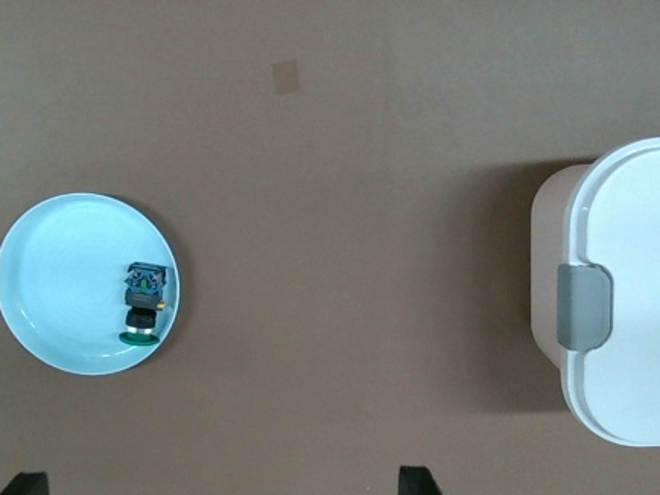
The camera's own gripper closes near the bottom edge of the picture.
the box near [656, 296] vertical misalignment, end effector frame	up: 10 millimetres
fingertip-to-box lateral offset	right: 297 millimetres
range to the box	429 millimetres
